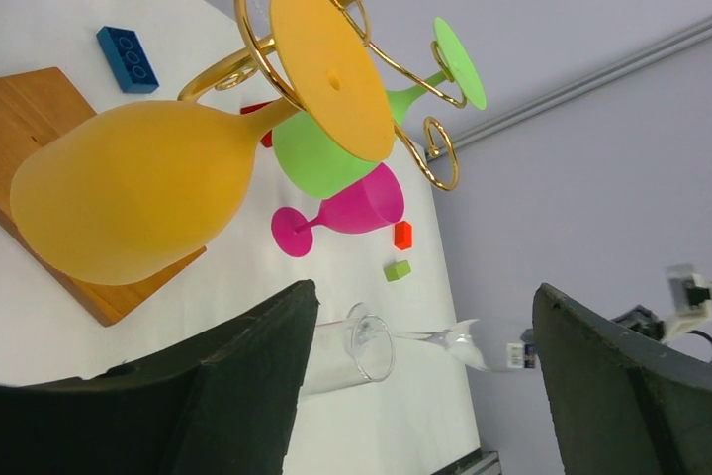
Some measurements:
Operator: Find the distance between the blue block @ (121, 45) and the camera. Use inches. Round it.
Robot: 18 inches
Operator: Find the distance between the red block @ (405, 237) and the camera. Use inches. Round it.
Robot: 33 inches
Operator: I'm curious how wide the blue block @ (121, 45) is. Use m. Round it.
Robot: 0.04 metres
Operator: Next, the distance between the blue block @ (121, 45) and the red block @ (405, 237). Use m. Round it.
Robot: 0.52 metres
